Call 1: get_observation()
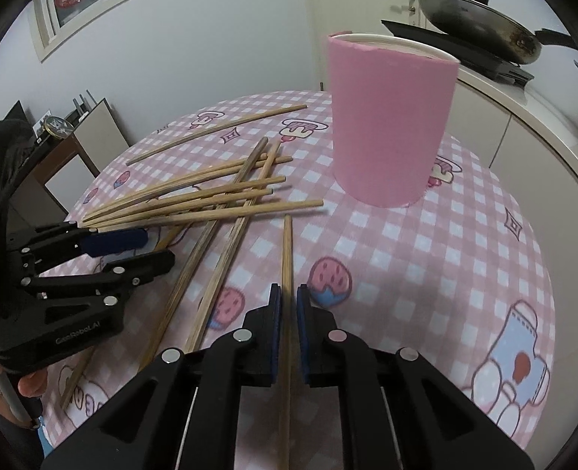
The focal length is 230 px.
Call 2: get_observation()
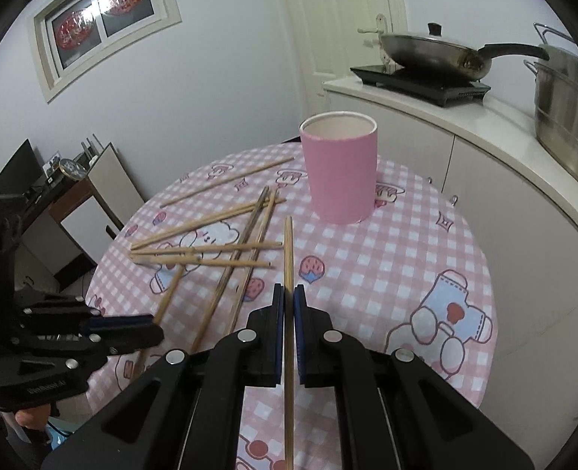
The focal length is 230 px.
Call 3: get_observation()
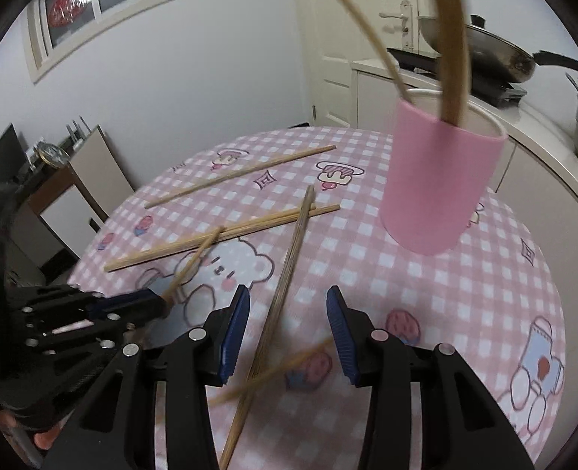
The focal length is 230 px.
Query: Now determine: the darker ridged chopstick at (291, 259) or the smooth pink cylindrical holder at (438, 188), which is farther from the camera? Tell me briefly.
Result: Looks like the darker ridged chopstick.
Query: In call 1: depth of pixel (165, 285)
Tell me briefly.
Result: The camera is 14.2 cm from pixel (165, 285).
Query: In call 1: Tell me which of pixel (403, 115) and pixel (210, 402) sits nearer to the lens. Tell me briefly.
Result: pixel (210, 402)
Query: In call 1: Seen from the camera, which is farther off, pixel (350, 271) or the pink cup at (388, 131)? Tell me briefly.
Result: Pixel (350, 271) is further away.
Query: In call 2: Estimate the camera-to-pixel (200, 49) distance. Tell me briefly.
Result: Estimated at 103.5 cm.
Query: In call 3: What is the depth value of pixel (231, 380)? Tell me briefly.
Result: Around 12.4 cm.
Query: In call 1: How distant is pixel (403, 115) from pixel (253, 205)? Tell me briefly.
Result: It's about 11.3 cm.
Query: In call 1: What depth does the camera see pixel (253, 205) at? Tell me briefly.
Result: Pixel (253, 205) sits about 16.2 cm away.
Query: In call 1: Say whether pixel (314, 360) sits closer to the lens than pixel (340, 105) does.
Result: Yep
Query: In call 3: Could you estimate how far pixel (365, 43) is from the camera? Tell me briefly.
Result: The camera is 78.3 cm from pixel (365, 43).
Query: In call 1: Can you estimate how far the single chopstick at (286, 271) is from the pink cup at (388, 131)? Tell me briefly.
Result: They're about 9.9 cm apart.
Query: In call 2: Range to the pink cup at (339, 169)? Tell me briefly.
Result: Approximately 21.2 cm.
